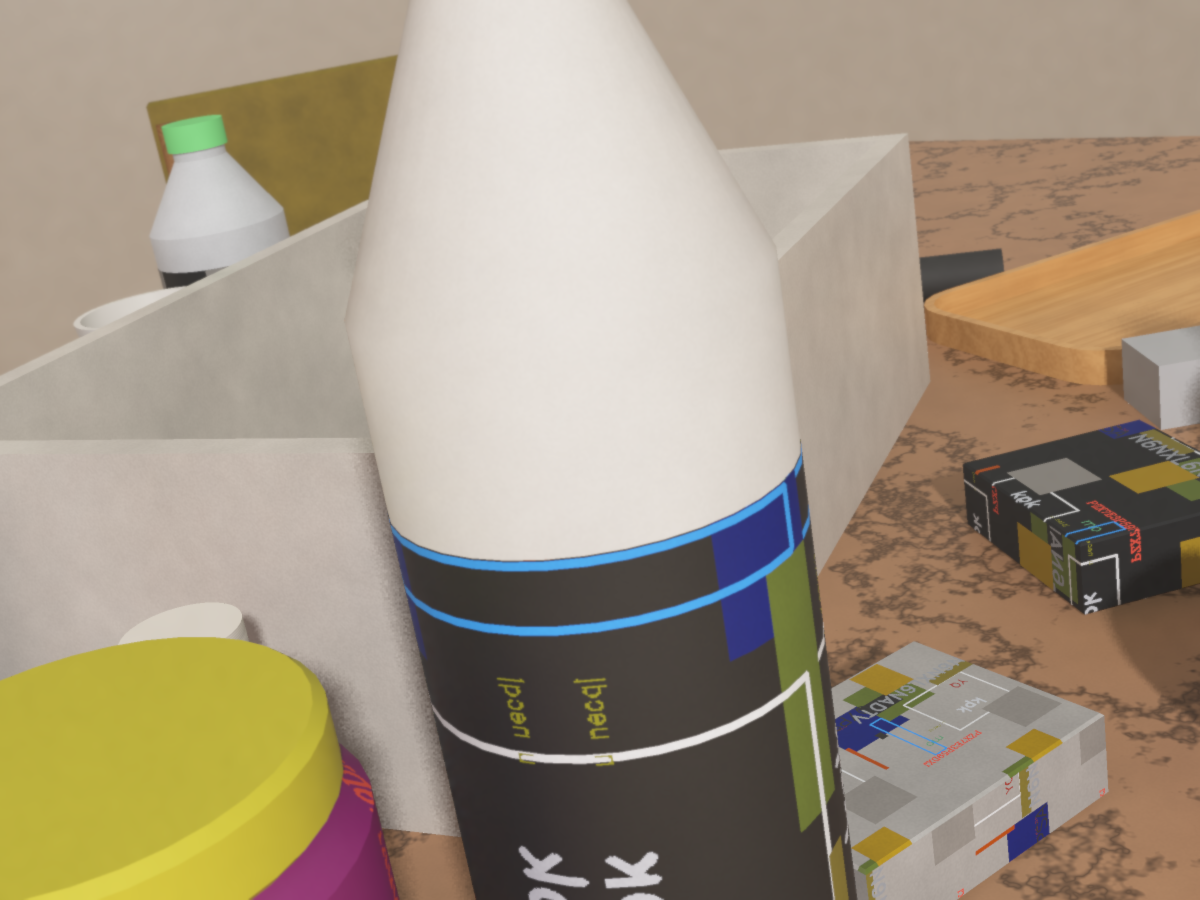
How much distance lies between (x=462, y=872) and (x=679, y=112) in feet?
0.83

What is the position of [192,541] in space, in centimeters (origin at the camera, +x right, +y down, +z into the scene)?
(-11.7, 2.6, 43.8)

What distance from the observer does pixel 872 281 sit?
2.089 ft

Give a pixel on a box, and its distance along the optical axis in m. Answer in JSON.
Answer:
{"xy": [1094, 513], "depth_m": 0.514}

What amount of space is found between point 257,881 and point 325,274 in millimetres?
518

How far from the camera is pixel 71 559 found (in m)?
0.46

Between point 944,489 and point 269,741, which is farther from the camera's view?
point 944,489

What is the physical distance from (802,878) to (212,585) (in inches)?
8.81

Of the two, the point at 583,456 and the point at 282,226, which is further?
the point at 282,226

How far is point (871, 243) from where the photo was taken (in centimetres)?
63.5

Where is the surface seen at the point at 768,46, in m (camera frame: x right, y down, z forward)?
(0.405, -0.971, 3.686)

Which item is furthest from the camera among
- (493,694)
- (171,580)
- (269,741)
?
(171,580)

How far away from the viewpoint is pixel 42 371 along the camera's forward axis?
54.9cm

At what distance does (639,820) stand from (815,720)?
0.126 ft

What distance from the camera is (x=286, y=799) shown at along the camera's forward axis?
22.2 centimetres

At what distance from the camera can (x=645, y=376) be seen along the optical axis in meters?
0.24

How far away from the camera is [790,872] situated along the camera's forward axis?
0.906 ft

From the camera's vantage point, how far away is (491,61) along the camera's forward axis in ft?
0.77
